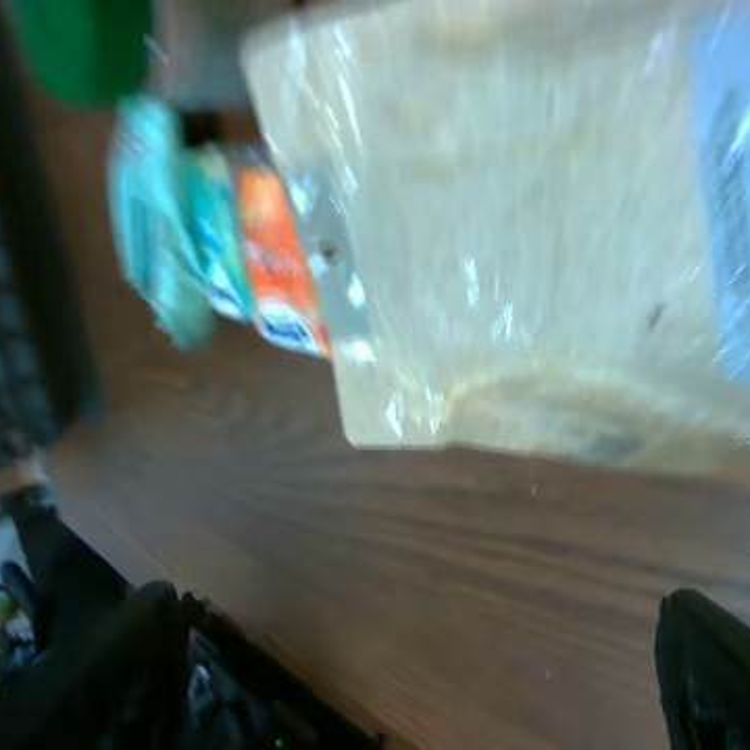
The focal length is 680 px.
In the wrist camera's image, what's the vertical gap between the plastic bag at (721, 242) and the gripper's pointing direction (cm)? No need to be exact. Answer in a sentence. -> The TCP, moving up or down in the tool frame to center on the plastic bag at (721, 242), needs to go 3 centimetres up.
Going 20 centimetres along the direction the fingers point: short of the plastic bag at (721, 242) still? -> no
Please say if the plastic bag at (721, 242) is on the left or right of the tool. Answer in a sentence. -> To line up with the plastic bag at (721, 242), the gripper must shift right.
